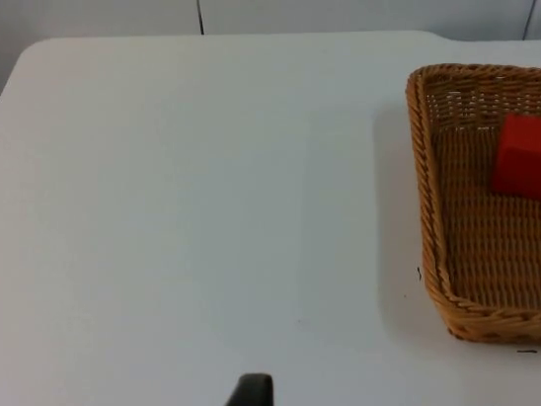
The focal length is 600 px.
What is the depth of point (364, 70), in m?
0.693
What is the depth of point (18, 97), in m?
0.670
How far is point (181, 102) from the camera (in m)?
0.660
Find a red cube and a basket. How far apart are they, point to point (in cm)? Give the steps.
Red cube: pixel (534, 142), depth ≈ 50.1 cm
Basket: pixel (514, 264), depth ≈ 48.9 cm
Gap across the image ≈ 10.1 cm
Depth gap = 50.1 − 48.9 = 1.2 cm
Distance = √(gap across the image² + depth gap²) = √(10.1² + 1.2²) = 10.2 cm
